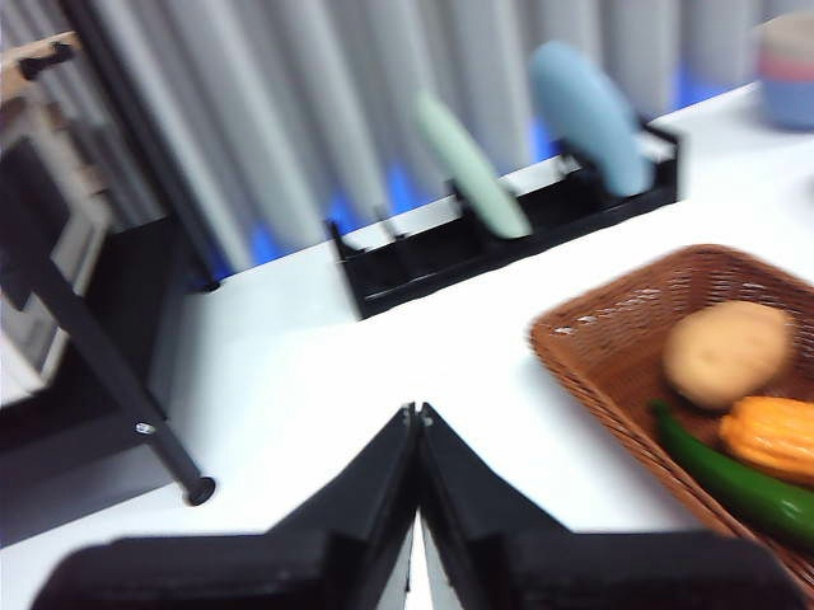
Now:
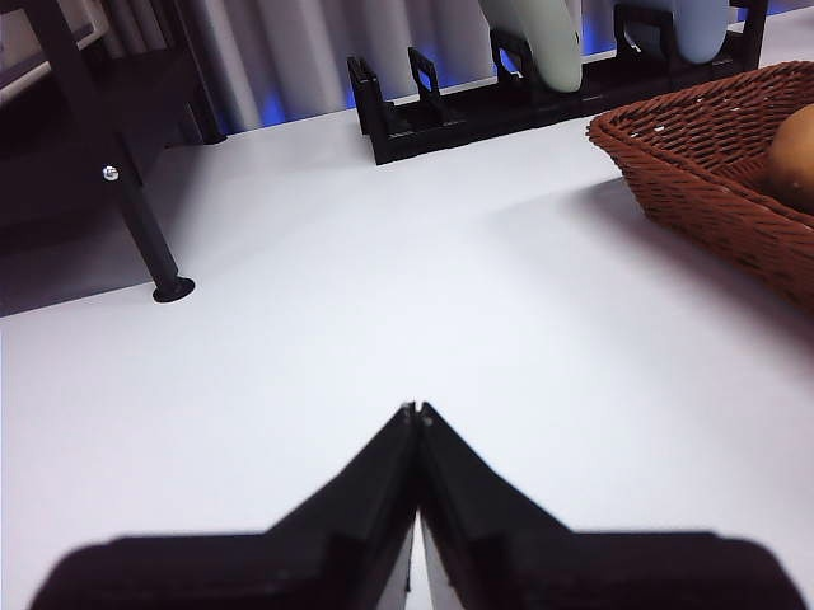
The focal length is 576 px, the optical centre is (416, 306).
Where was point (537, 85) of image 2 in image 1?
[486, 235]
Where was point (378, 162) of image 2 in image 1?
[359, 317]
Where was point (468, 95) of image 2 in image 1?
[431, 236]
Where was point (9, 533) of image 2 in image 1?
out of view
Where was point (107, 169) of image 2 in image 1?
[139, 425]
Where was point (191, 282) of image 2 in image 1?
[213, 482]
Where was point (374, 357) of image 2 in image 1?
hidden
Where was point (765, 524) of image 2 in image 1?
out of view
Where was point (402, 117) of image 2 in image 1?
[375, 267]
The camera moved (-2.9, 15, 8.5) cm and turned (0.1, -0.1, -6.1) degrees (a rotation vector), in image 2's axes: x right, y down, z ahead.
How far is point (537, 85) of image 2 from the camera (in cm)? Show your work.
Same point in image 1: (486, 235)
Lens distortion: small
With the camera's turn undone = (486, 235) rotated by (-0.1, 0.1, 6.1) degrees = (494, 244)
Disparity in y = 244 - 85 = 159 px
Pixels from centre = 244 - 306 = -62 px
Depth = (focal length * move down - pixels from centre * move ahead) / disparity = (576 * 15 - (-62) * 8.5) / 159 = (8640 - (-527)) / 159 = 9167 / 159 = 57.7 cm
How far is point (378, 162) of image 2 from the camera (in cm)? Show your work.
Same point in image 1: (359, 317)
Lens distortion: small
With the camera's turn undone = (359, 317) rotated by (-0.1, 0.1, 6.1) degrees = (359, 312)
Disparity in y = 312 - 162 = 150 px
Pixels from centre = 312 - 306 = 6 px
Depth = (focal length * move down - pixels from centre * move ahead) / disparity = (576 * 15 - 6 * 8.5) / 150 = (8640 - 51) / 150 = 8589 / 150 = 57.3 cm
